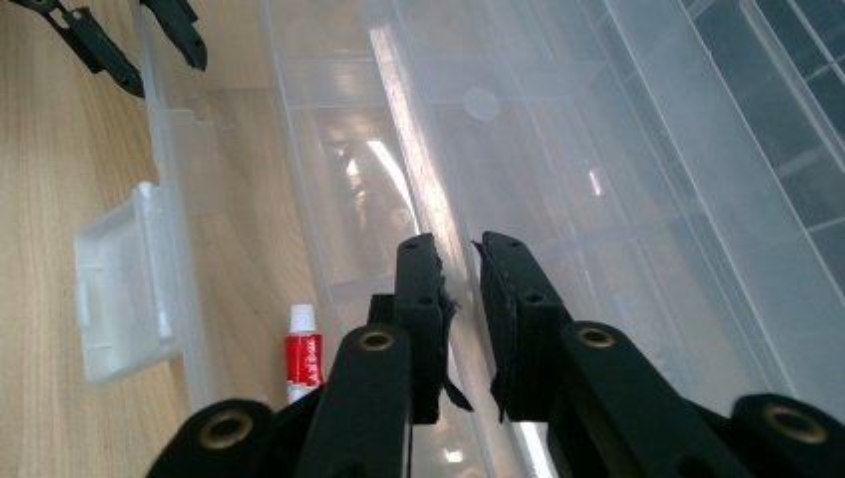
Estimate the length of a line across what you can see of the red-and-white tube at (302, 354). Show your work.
Actual span: about 1.9 cm
Edges: (285, 354), (321, 354)
Span in pixels = 321 - 285 = 36 px
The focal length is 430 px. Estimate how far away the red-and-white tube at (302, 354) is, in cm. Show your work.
Depth = focal length * actual span / span in pixels = 430 * 1.9 / 36 = 22.7 cm
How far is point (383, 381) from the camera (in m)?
0.061
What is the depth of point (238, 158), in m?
0.287
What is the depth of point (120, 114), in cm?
27.2
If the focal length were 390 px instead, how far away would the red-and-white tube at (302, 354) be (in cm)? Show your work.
Depth = focal length * actual span / span in pixels = 390 * 1.9 / 36 = 20.6 cm
